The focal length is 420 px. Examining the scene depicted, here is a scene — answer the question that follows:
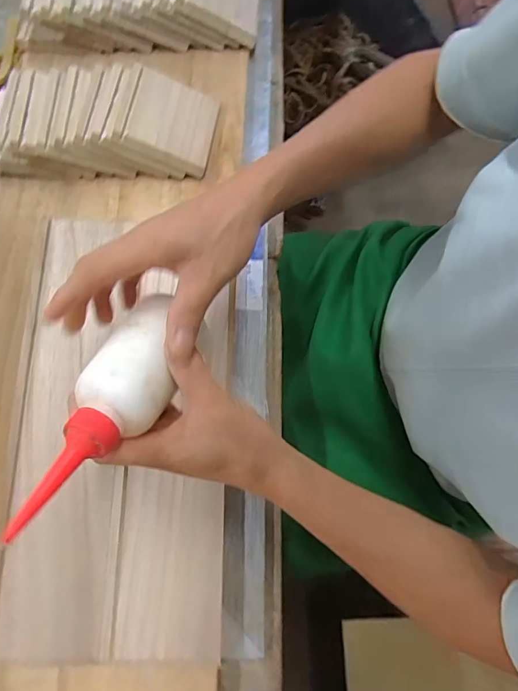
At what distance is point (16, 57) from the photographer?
45.3 cm

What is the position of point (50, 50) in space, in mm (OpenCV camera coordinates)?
(-236, -334, 446)

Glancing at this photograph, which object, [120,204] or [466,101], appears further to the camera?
[120,204]

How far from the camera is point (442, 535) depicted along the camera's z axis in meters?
0.323

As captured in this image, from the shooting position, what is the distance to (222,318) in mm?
406

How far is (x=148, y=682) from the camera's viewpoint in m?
0.346

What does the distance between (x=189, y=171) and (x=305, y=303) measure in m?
0.190

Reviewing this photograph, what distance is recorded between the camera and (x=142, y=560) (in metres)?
0.342

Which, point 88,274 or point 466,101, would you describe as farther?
point 466,101

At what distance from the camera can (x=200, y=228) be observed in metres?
0.257

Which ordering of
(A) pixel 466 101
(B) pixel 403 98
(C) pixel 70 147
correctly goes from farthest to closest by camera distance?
1. (C) pixel 70 147
2. (B) pixel 403 98
3. (A) pixel 466 101

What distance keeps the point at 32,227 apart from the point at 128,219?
0.097 metres

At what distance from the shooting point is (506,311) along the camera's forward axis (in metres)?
0.239

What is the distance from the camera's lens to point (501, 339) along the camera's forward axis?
0.816 ft

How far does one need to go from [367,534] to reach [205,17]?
0.518 metres

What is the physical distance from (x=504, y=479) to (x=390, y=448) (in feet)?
0.489

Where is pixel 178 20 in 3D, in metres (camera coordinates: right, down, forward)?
(-0.087, -0.354, 0.431)

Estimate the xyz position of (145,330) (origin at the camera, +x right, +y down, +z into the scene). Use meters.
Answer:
(-0.074, -0.010, 0.272)

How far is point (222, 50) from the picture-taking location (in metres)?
0.462

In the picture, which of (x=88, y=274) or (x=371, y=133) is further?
(x=371, y=133)

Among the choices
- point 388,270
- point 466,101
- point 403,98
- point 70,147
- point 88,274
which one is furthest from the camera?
point 388,270

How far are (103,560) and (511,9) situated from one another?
1.626 feet

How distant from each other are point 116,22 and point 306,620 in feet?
3.975
